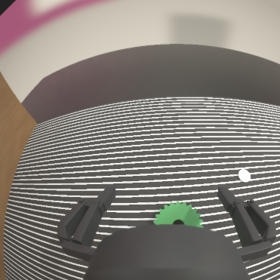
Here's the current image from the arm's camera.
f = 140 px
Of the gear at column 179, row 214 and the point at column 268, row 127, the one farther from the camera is the point at column 268, row 127.
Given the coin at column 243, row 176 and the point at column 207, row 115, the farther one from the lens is the point at column 207, row 115.
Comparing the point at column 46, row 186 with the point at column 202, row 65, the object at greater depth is the point at column 202, row 65.
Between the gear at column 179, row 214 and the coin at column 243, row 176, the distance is 112 mm.
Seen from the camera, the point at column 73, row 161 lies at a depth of 236 mm.
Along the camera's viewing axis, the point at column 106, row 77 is 2465 mm out.
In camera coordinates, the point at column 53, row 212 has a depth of 182 mm.
